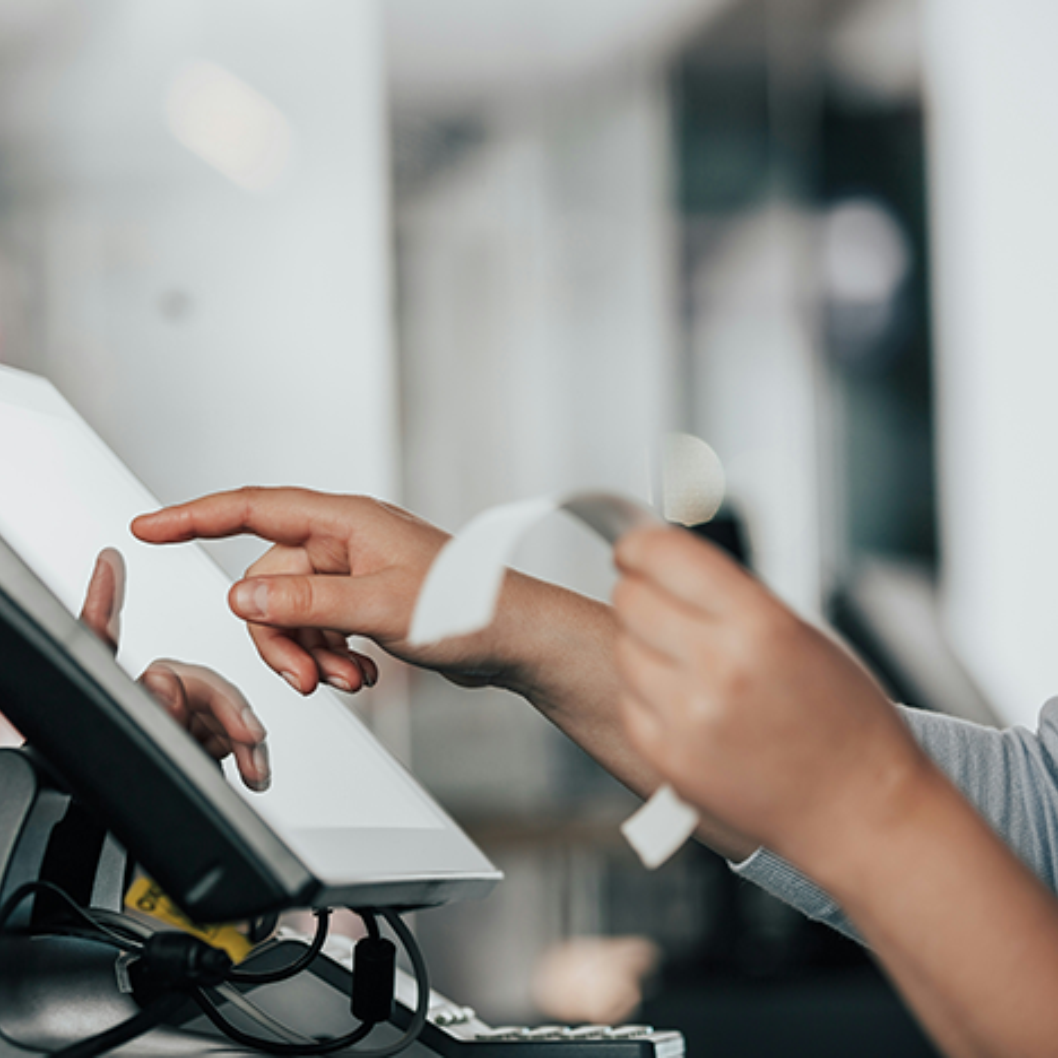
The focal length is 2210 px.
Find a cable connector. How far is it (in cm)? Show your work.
Location: (177, 966)
Opposite edges: (125, 973), (231, 959)
Size in pixels = √((231 - 125)² + (973 - 959)²) = 107 px
Real size ≈ 3.9 cm
Depth = focal length × real size / size in pixels = 2210 × 3.9 / 107 = 80.6 cm
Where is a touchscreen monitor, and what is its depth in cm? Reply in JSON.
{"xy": [16, 595], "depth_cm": 77.9}
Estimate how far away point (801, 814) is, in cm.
73.0
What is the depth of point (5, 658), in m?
0.795
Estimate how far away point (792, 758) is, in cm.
72.2
